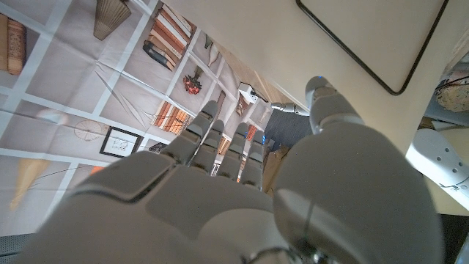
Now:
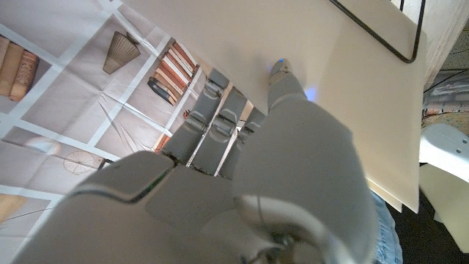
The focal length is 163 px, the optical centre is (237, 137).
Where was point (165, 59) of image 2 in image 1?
[160, 17]
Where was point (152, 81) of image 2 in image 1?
[148, 45]
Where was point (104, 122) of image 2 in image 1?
[104, 91]
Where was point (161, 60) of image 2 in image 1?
[155, 19]
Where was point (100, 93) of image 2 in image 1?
[95, 62]
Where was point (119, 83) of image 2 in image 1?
[113, 50]
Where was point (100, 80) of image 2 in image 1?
[93, 47]
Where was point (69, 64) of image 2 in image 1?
[58, 31]
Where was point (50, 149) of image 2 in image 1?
[59, 120]
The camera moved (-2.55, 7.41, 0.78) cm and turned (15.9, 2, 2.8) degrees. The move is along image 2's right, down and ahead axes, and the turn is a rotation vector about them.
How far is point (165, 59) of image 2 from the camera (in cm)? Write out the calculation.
Same point in image 1: (160, 17)
Lens distortion: small, but non-square pixels can throw off triangulation
Depth by eye ~ 60.2 cm
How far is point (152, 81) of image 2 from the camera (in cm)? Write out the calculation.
Same point in image 1: (148, 45)
Lens distortion: small, but non-square pixels can throw off triangulation
Depth by eye ~ 58.0 cm
